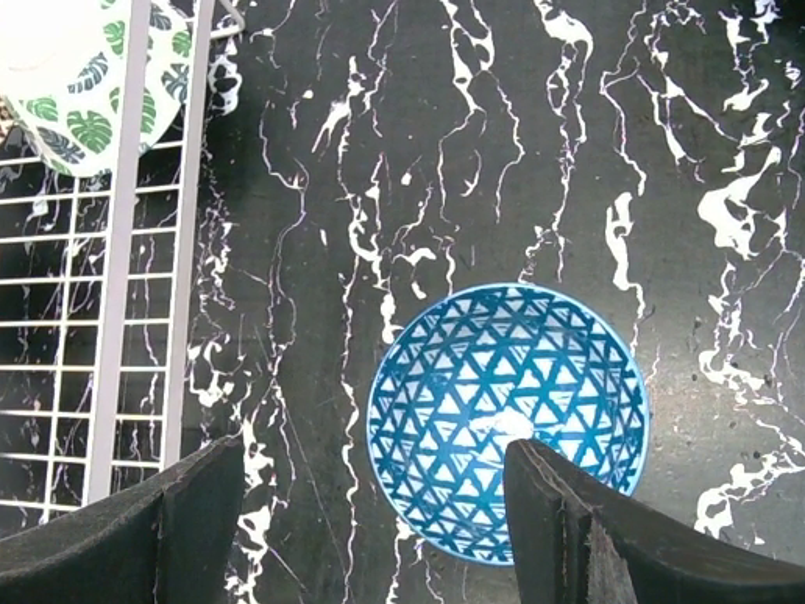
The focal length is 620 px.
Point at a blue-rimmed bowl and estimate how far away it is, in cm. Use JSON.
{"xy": [504, 362], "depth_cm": 29.7}
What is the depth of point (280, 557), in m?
0.350
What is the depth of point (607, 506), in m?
0.097
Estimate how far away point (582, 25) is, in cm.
34.1
